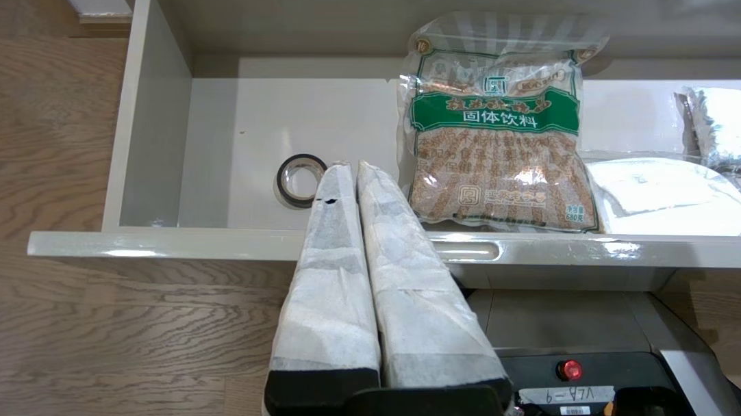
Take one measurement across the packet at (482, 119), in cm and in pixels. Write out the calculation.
Physical span ≈ 20.8 cm
Edges: (400, 117), (580, 123)
Apparent span = √((580 − 400)² + (123 − 117)²) = 180 px
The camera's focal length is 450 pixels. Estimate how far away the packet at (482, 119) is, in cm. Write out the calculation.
Depth = focal length × physical span ÷ apparent span = 450 × 20.8 ÷ 180 = 52.0 cm
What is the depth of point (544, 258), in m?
0.329
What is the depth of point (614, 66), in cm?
59.6
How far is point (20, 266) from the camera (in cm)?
95.6
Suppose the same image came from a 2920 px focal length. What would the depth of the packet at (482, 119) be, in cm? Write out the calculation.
Depth = focal length × physical span ÷ apparent span = 2920 × 20.8 ÷ 180 = 337.4 cm
